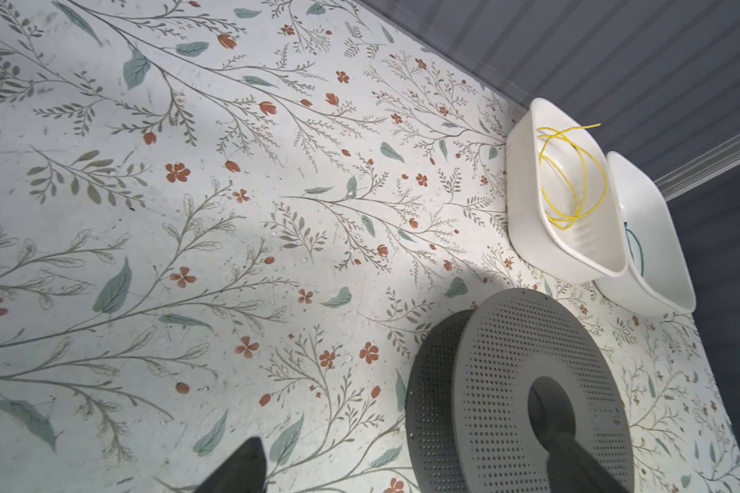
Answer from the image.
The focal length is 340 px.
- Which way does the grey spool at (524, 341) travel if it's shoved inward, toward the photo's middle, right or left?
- Left.
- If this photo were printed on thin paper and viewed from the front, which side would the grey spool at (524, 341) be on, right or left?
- Right.
